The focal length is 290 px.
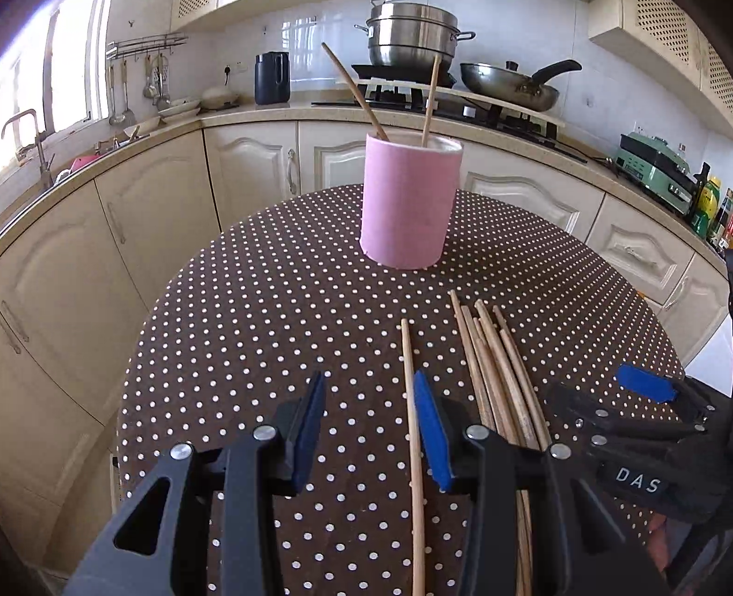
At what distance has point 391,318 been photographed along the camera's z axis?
20.8cm

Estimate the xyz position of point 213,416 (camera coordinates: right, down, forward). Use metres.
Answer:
(-0.090, 0.069, 0.140)

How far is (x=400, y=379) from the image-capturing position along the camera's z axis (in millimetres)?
171

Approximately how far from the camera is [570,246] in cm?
32.5

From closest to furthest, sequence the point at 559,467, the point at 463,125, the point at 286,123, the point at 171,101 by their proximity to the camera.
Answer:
the point at 559,467 < the point at 463,125 < the point at 286,123 < the point at 171,101

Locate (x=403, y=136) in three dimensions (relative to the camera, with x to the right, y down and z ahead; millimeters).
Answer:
(34, -151, 235)

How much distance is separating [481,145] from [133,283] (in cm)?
104.9

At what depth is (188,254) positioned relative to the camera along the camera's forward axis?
2.947 ft

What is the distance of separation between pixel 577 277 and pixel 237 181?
0.982 metres

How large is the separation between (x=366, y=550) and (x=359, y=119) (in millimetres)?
748

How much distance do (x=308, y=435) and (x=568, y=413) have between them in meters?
0.134

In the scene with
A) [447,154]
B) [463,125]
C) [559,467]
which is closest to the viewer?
[559,467]

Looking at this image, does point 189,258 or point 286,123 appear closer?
point 286,123

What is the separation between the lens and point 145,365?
0.158 metres

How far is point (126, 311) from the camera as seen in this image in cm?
67.5

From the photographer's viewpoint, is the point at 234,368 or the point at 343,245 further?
the point at 343,245

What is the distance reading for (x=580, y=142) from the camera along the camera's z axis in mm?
795

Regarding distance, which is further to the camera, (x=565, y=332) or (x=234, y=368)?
(x=565, y=332)

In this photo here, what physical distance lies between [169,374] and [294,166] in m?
0.740

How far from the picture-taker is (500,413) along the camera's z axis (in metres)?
0.145

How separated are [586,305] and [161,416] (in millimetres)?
378

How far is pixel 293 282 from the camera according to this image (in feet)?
0.759

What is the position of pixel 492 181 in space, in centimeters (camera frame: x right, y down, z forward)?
(29.7, -27.8, 59.1)
